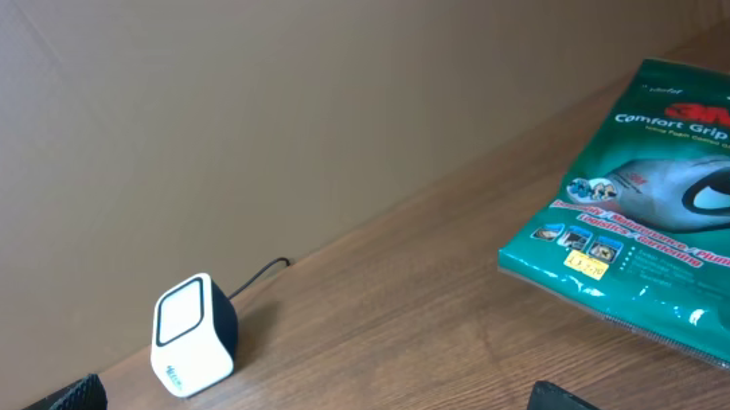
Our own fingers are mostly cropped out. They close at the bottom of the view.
The approach-axis offset between the TCP and the green packet is 18 centimetres.
With the gripper as reference, the green packet sits to the right.
